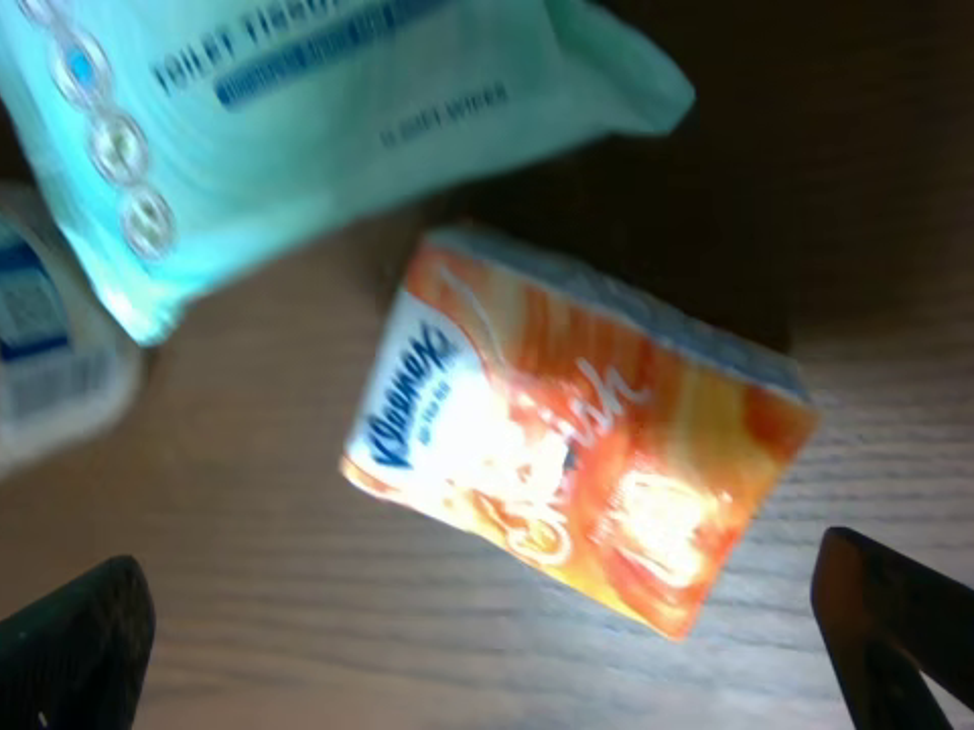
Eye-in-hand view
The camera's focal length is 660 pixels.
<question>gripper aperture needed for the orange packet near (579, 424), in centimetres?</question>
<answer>6.8 centimetres</answer>
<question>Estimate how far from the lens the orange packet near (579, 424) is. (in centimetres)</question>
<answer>11.1 centimetres</answer>
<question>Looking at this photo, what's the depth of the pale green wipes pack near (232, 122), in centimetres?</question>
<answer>11.7 centimetres</answer>
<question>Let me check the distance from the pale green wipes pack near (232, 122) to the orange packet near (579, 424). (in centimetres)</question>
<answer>8.1 centimetres</answer>
